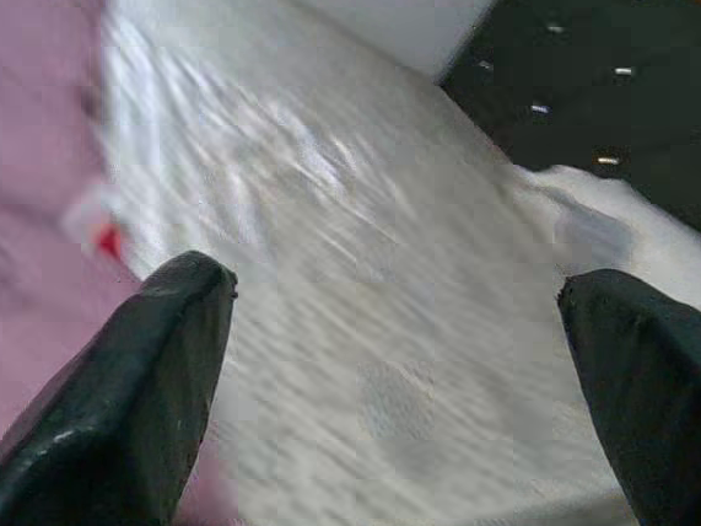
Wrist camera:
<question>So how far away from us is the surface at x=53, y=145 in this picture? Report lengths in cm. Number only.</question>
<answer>30.1</answer>
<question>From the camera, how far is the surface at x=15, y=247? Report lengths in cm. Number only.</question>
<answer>23.7</answer>
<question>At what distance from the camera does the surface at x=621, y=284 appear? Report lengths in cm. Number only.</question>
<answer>8.5</answer>
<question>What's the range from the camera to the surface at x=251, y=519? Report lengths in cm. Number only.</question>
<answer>23.7</answer>
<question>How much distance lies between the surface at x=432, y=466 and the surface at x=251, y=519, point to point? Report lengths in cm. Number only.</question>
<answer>14.2</answer>
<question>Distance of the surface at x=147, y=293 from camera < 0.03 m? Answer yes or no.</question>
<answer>no</answer>
